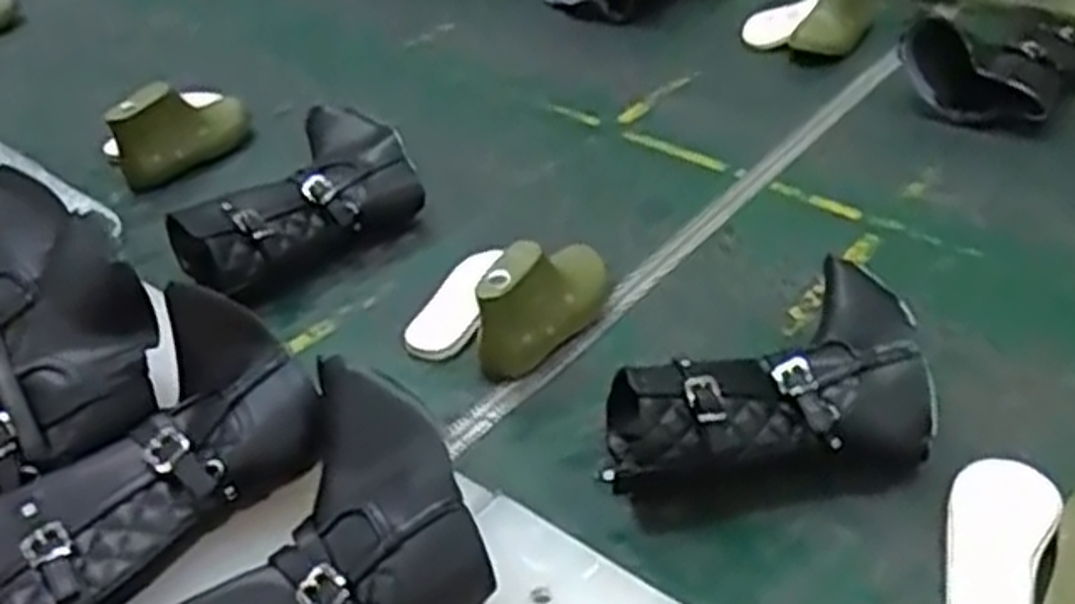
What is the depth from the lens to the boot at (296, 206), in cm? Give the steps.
Edges: (176, 257), (402, 142)
True size across the line of sight ~ 19.4 cm
Size in the image = sqrt((402 - 176)**2 + (257 - 142)**2) = 254 px
Focal length ~ 1070 px
Depth = focal length * true size / size in the image = 1070 * 19.4 / 254 = 81.7 cm
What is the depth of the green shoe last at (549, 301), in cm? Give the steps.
Edges: (522, 239), (522, 376)
True size across the line of sight ~ 9.3 cm
Size in the image = 376 - 239 = 137 px
Depth = focal length * true size / size in the image = 1070 * 9.3 / 137 = 72.6 cm
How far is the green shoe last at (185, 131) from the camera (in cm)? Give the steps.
Edges: (111, 159), (238, 98)
True size across the line of sight ~ 12.1 cm
Size in the image = sqrt((238 - 111)**2 + (159 - 98)**2) = 141 px
Depth = focal length * true size / size in the image = 1070 * 12.1 / 141 = 91.8 cm
